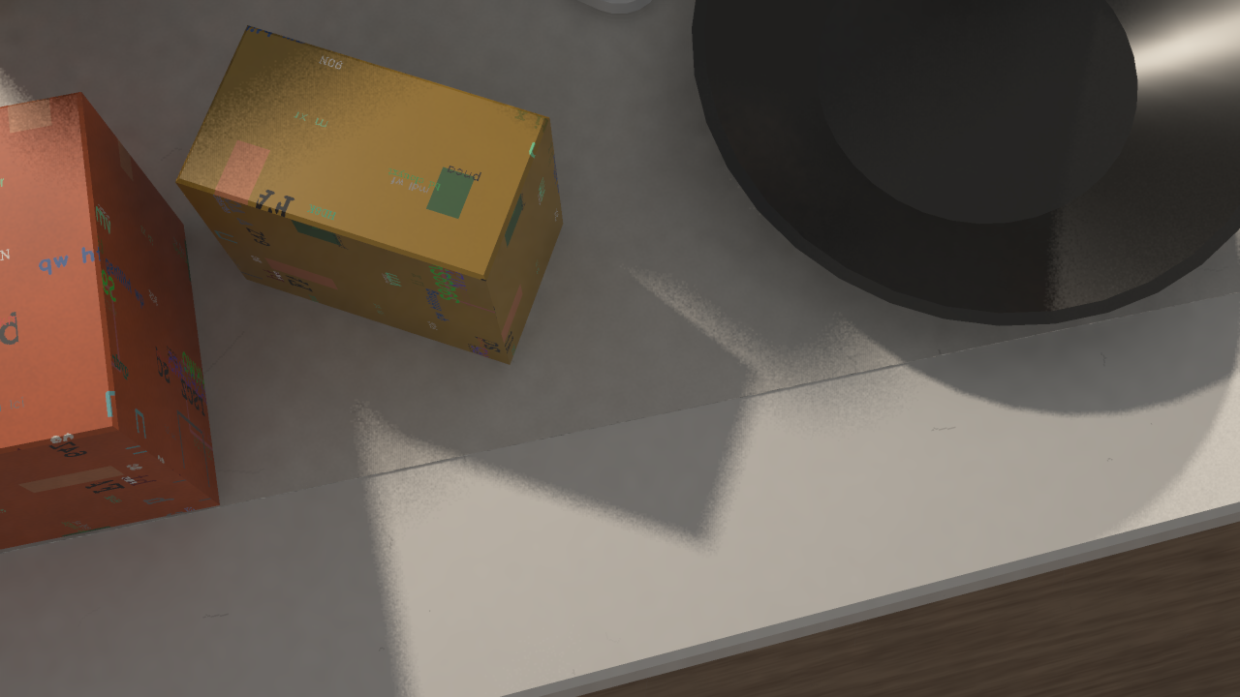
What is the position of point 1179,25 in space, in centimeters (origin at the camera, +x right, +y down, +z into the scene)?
(13.5, -7.8, 36.7)

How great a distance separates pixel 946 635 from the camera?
108.7cm

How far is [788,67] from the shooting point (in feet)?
1.203

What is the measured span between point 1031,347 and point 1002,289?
2.2cm

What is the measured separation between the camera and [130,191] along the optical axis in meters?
0.320

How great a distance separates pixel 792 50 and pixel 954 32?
4.1 centimetres

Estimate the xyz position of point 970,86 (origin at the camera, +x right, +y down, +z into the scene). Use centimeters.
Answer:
(8.5, -6.4, 36.9)

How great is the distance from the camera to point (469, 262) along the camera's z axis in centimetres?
29.8

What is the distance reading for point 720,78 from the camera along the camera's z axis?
35.4 centimetres

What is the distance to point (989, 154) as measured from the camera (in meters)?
0.364

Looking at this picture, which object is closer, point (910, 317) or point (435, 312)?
point (435, 312)

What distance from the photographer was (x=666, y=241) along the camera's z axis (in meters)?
0.363

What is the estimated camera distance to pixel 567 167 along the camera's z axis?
0.369 meters

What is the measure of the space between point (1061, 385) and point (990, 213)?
44 mm

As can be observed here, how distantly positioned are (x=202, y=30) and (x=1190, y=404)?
0.840 feet

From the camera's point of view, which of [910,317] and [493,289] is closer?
[493,289]

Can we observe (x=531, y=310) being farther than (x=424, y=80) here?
Yes

